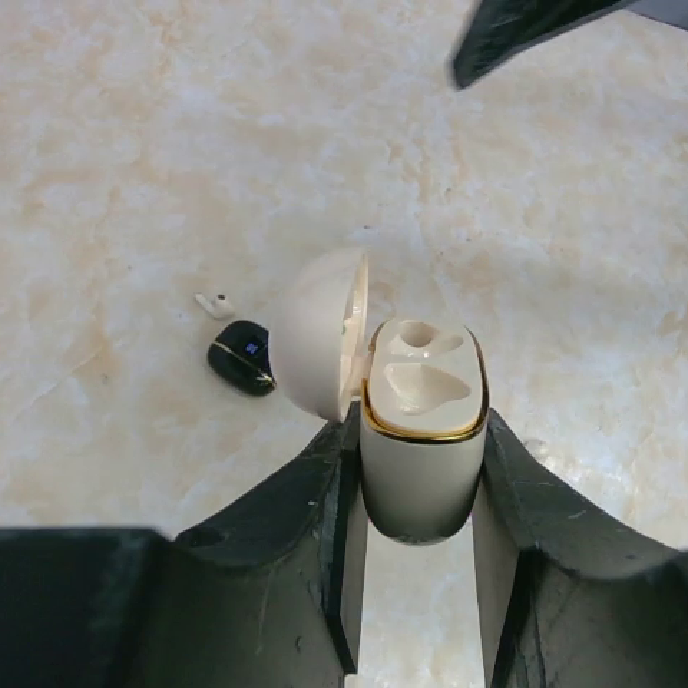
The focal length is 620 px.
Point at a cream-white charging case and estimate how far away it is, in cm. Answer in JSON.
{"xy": [410, 373], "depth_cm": 10.9}
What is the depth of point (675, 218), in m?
0.560
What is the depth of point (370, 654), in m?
0.372
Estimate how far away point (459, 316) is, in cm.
48.1
